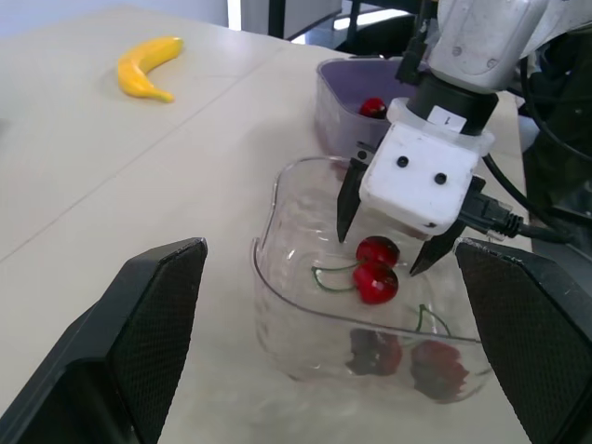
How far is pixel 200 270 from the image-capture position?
0.10m

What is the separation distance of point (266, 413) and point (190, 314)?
0.15m

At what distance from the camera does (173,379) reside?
0.249ft

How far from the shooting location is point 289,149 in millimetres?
401

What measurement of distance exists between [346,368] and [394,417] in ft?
0.12

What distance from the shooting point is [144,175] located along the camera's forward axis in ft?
1.16

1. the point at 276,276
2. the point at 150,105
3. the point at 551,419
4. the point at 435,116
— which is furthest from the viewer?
the point at 150,105

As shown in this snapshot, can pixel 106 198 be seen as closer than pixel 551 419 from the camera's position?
No

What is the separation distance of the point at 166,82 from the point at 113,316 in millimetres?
507

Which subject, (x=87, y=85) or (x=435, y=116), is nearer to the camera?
(x=435, y=116)

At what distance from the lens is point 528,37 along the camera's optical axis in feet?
0.54

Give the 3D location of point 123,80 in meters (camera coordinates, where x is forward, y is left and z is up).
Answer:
(0.459, 0.217, 0.178)

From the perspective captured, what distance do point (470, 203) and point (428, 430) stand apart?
131mm

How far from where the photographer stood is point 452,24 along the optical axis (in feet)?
0.58

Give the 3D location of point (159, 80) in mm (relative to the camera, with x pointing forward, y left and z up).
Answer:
(504, 188, 195)

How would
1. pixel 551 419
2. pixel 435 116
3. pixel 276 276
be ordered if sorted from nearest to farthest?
pixel 551 419
pixel 435 116
pixel 276 276

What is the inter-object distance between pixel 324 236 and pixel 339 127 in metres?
0.11

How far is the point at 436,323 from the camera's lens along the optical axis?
0.26m

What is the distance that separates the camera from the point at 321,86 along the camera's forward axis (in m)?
0.37

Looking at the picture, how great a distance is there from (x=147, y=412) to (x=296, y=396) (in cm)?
16.7

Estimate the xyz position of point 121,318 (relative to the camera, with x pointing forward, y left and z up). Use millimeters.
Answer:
(61, 29, -16)

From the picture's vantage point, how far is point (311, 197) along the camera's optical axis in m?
0.34

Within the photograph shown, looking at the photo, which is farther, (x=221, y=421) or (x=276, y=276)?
(x=276, y=276)
